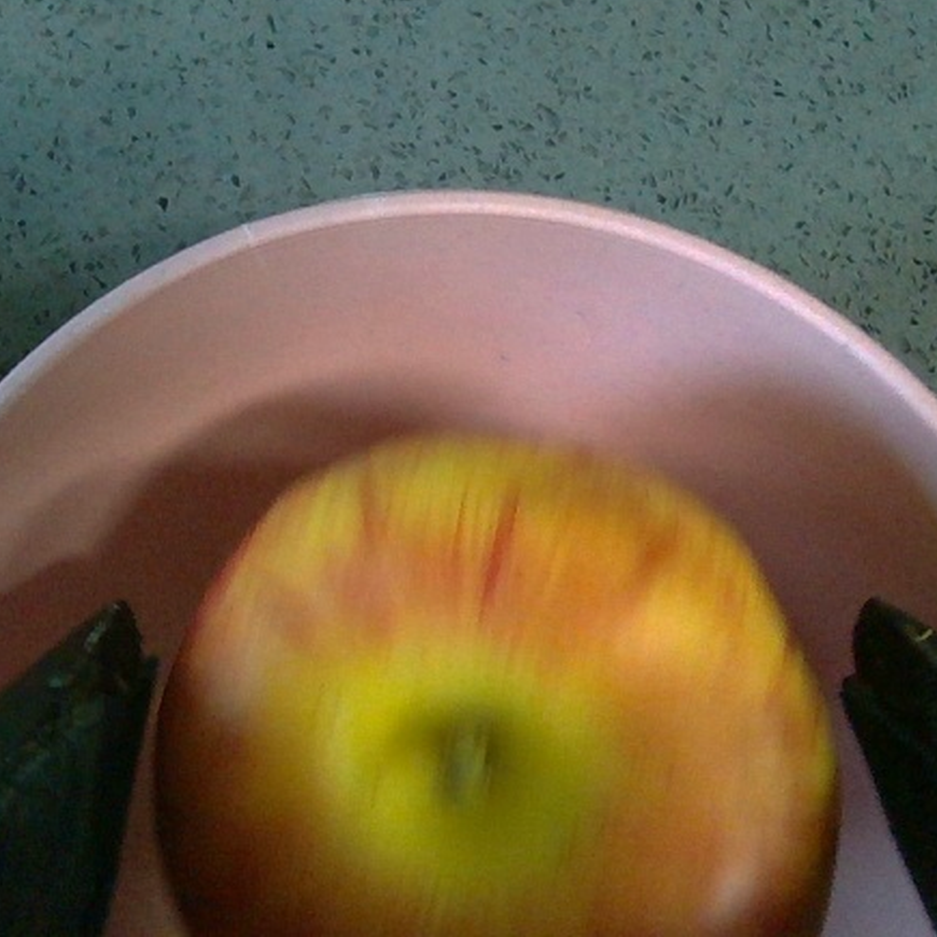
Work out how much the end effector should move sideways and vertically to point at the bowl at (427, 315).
left 0.2 inches, then up 1.0 inches

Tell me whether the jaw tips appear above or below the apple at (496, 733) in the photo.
above

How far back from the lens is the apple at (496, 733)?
2.9 inches

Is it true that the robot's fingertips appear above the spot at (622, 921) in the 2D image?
yes

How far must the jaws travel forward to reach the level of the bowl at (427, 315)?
1.1 inches

